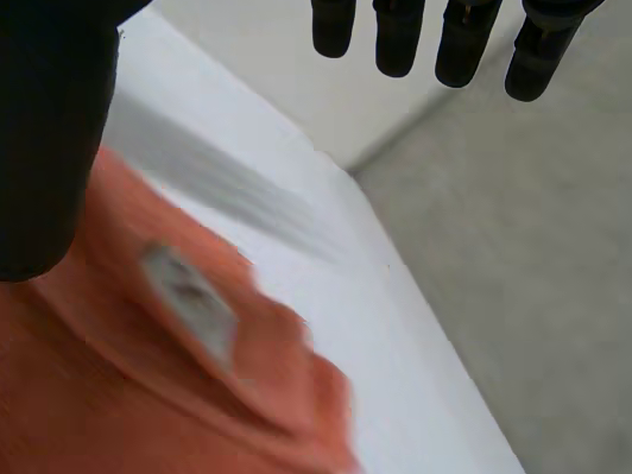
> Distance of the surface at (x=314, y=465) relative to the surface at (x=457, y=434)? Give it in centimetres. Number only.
26.5
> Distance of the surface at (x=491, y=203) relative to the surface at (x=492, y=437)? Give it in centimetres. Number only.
35.2
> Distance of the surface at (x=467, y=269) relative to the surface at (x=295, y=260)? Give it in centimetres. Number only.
40.6
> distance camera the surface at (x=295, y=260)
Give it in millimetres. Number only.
407
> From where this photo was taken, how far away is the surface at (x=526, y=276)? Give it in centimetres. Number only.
66.8
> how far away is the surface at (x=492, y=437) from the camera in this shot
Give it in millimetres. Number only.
554
